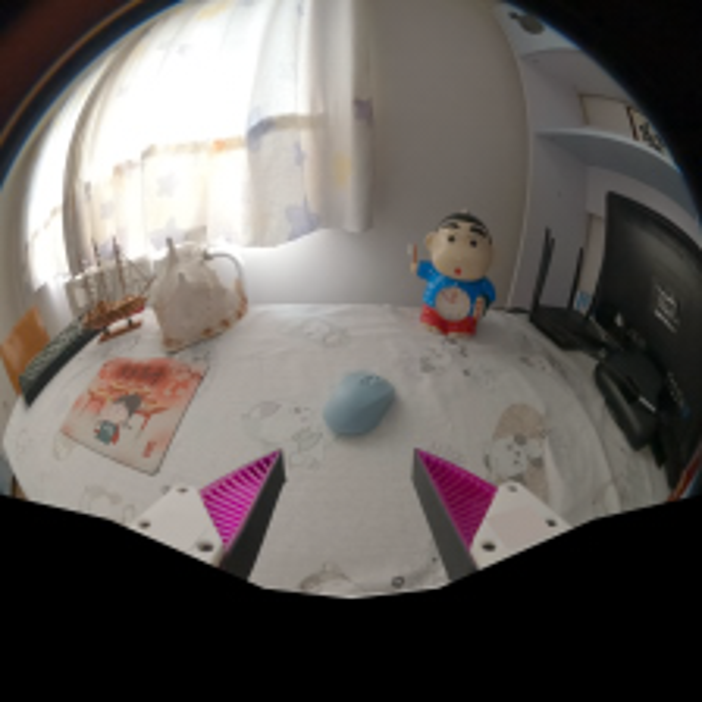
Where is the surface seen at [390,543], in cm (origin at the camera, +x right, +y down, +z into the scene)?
(3.4, 17.2, 19.7)

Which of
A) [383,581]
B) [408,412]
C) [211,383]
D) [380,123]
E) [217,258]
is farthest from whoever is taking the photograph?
[217,258]

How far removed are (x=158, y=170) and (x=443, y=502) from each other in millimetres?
897

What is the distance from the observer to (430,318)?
489 mm

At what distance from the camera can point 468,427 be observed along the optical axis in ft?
1.014

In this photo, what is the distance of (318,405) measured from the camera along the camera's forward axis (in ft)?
1.111

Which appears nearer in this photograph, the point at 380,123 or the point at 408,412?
the point at 408,412

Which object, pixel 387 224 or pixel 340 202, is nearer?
pixel 340 202

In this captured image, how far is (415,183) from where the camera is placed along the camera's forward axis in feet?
2.044

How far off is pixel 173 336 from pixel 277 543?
0.380 m

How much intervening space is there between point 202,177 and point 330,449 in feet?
2.573

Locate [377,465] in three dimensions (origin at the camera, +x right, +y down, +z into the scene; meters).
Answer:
(0.028, 0.121, 0.270)

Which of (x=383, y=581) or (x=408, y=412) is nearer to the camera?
(x=383, y=581)

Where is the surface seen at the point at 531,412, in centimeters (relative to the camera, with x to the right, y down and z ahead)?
(25.8, 8.9, 32.4)

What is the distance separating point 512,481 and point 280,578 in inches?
10.09

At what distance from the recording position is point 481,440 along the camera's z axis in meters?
0.292

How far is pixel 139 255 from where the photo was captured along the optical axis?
62.1cm

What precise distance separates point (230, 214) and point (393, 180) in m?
0.433

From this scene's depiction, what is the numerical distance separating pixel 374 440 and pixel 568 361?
1.441 ft

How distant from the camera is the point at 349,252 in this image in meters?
0.744

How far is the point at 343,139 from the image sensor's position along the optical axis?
1.658 feet

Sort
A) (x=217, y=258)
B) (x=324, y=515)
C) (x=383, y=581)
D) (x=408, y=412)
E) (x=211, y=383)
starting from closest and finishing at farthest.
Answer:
(x=383, y=581) → (x=324, y=515) → (x=408, y=412) → (x=211, y=383) → (x=217, y=258)

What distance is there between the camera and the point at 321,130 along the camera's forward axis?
525mm
